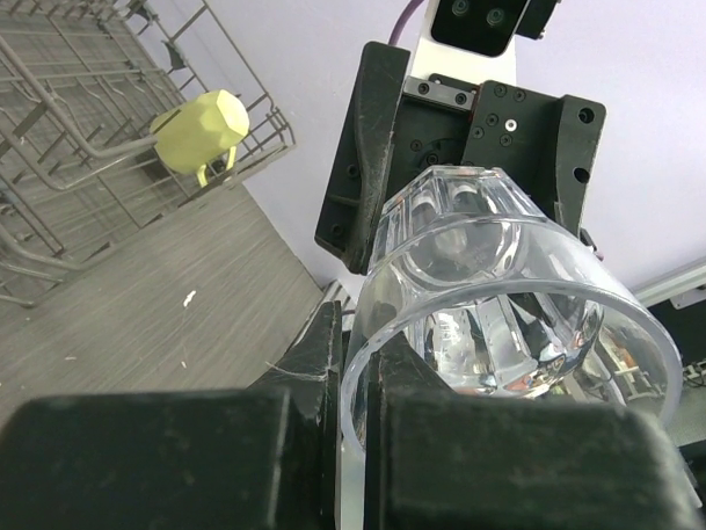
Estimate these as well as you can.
Distance of the spot at pixel (50, 30) from camera < 1000 mm? Yes or no? Yes.
Distance of the spot at pixel (359, 34) from camera < 2000 mm? Yes or no? Yes.
Distance of the spot at pixel (509, 86) from camera < 500 mm? Yes or no? Yes.
Distance of the spot at pixel (51, 4) from camera < 410 mm? Yes or no? No.
